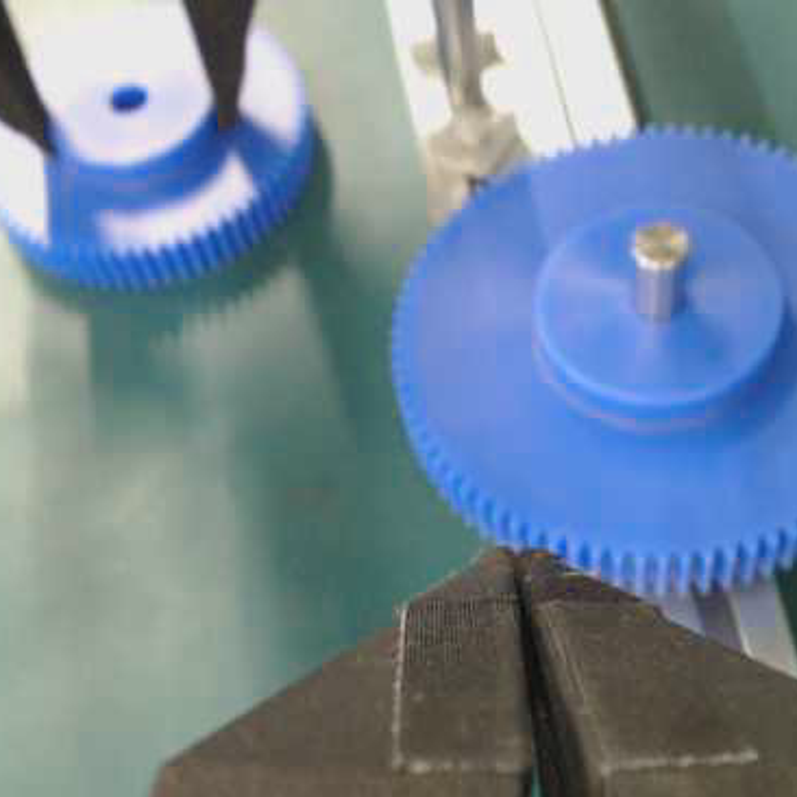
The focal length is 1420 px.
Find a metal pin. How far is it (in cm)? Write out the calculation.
Position in the image: (658, 244)
Edges: (661, 223), (661, 319)
Span in the image = 319 - 223 = 96 px
Physical span ~ 2.0 cm
Depth = focal length * physical span / span in the image = 1420 * 2.0 / 96 = 29.6 cm
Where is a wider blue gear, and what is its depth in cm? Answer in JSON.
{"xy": [702, 447], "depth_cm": 30.8}
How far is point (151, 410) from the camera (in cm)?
39.1
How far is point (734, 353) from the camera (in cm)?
30.7
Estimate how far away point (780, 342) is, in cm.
31.9
